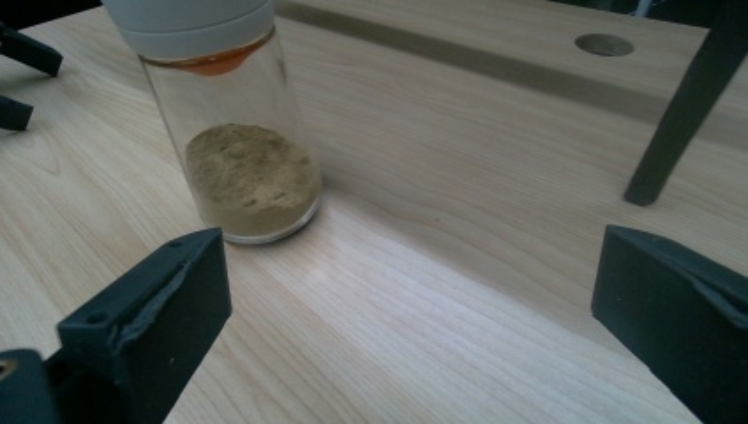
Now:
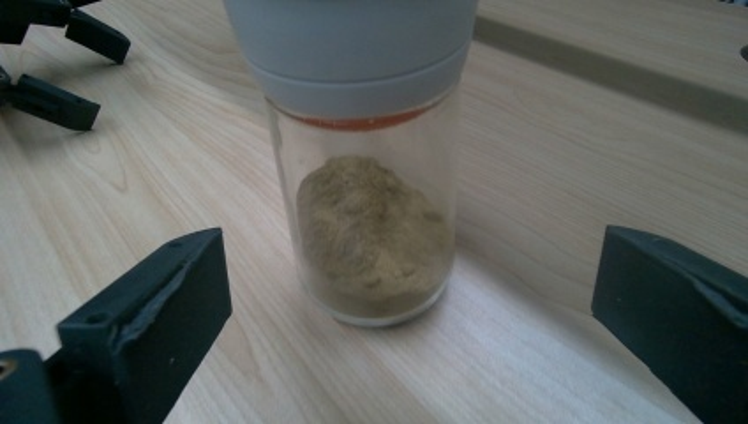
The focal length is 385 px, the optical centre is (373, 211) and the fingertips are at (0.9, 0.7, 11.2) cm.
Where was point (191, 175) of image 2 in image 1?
[118, 158]
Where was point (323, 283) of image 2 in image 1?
[209, 206]
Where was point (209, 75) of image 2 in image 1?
[136, 81]
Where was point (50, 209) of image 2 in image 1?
out of view
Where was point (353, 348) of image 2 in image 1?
[243, 262]
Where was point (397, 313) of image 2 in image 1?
[274, 230]
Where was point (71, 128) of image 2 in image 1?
[6, 128]
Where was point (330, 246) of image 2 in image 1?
[217, 180]
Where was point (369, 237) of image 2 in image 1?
[250, 175]
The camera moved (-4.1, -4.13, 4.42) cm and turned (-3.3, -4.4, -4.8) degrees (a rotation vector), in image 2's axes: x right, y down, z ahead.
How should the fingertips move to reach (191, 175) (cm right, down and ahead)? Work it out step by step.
Same point in image 1: (118, 158)
Lens distortion: small
With the camera's turn undone = (118, 158) rotated by (3.3, 4.4, 4.8) degrees = (162, 119)
Parallax in y = 119 - 175 = -56 px
Pixels from centre = 119 - 211 = -92 px
Depth = (focal length * move down - pixels from centre * move ahead) / parallax = (385 * (-4.13) - (-92) * 4.42) / (-56) = (-1590.05 - (-406.64)) / (-56) = -1183.41 / (-56) = 21.1 cm
Right of the camera = (x - centre x) * depth / focal length = (191 - 373) * 21.1 / 385 = -10.0 cm
Down from the camera = (y - centre y) * depth / focal length = (175 - 211) * 21.1 / 385 = -2.0 cm
Offset = (right, down, depth) - fingertips = (-10.0, -2.0, 21.1) - (0.9, 0.7, 11.2) = (-10.9, -2.7, 9.9) cm
Would closing now pinch that exact spot? no
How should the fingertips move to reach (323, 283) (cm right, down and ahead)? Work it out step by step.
Same point in image 1: (209, 206)
Lens distortion: small
With the camera's turn undone = (209, 206) rotated by (3.3, 4.4, 4.8) degrees = (244, 172)
Parallax in y = 172 - 283 = -111 px
Pixels from centre = 172 - 211 = -39 px
Depth = (focal length * move down - pixels from centre * move ahead) / parallax = (385 * (-4.13) - (-39) * 4.42) / (-111) = (-1590.05 - (-172.38)) / (-111) = -1417.67 / (-111) = 12.8 cm
Right of the camera = (x - centre x) * depth / focal length = (323 - 373) * 12.8 / 385 = -1.7 cm
Down from the camera = (y - centre y) * depth / focal length = (283 - 211) * 12.8 / 385 = 2.4 cm
Offset = (right, down, depth) - fingertips = (-1.7, 2.4, 12.8) - (0.9, 0.7, 11.2) = (-2.6, 1.7, 1.6) cm
Would closing now pinch that exact spot? no
